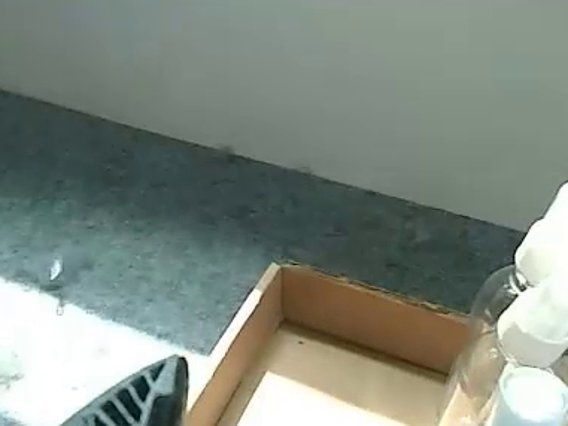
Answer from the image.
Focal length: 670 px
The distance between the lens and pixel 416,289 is 0.408 m.
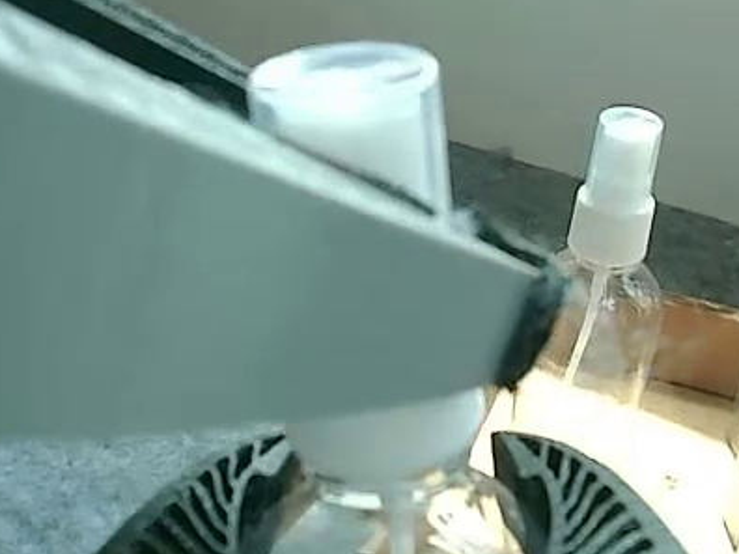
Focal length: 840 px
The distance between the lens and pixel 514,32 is 0.493 m.
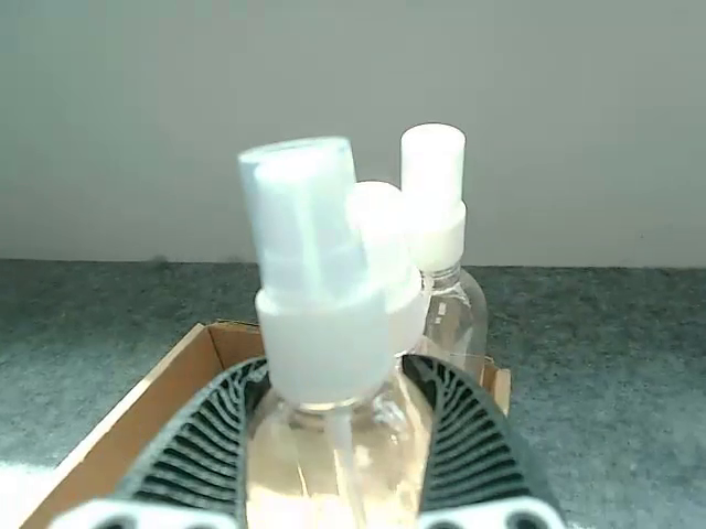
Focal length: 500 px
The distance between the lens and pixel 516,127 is 0.297 m.
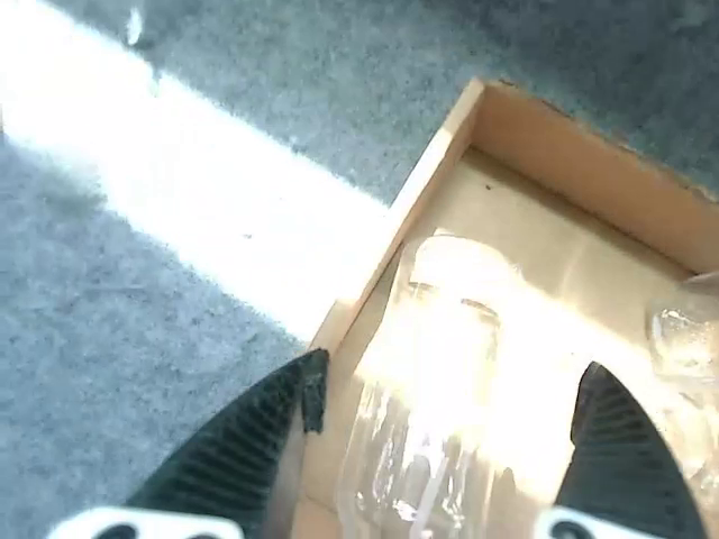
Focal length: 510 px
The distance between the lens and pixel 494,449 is 0.181 m.
